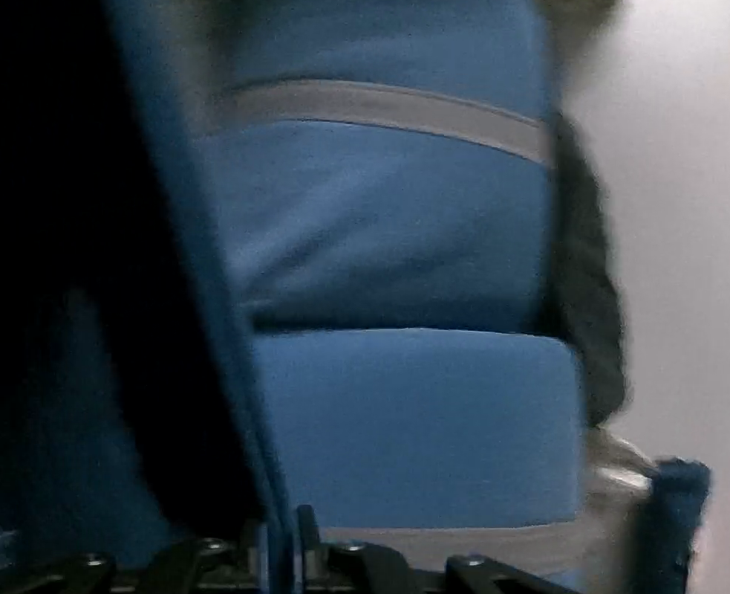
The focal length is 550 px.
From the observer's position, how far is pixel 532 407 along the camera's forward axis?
437 millimetres

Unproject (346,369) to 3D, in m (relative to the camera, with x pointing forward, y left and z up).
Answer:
(0.445, 0.015, -0.059)

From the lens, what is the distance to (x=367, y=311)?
0.45m

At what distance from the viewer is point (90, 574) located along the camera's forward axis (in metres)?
0.07

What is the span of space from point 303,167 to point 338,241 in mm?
75

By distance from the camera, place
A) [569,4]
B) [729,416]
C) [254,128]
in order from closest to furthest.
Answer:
[254,128], [729,416], [569,4]

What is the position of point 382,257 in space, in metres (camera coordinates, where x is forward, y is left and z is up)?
(0.447, -0.015, 0.032)

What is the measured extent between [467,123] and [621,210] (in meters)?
0.43

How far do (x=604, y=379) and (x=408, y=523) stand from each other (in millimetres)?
230

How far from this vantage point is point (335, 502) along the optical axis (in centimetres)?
41.0

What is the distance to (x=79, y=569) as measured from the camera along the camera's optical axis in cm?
7.3

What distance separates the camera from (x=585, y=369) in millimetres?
478

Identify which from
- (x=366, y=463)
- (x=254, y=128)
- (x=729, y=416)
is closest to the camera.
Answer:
(x=366, y=463)

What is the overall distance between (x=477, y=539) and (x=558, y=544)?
0.07m

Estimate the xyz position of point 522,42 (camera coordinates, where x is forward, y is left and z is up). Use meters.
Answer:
(0.489, -0.162, 0.253)

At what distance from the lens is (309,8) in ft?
1.59

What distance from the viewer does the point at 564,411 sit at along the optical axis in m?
0.44

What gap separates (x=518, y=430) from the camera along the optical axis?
16.92 inches

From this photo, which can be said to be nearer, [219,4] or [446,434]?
[446,434]

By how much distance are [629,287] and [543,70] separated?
38.4 cm

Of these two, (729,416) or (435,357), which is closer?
(435,357)

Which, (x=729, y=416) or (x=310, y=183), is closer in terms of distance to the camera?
(x=310, y=183)

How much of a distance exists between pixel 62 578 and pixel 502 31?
1.805ft
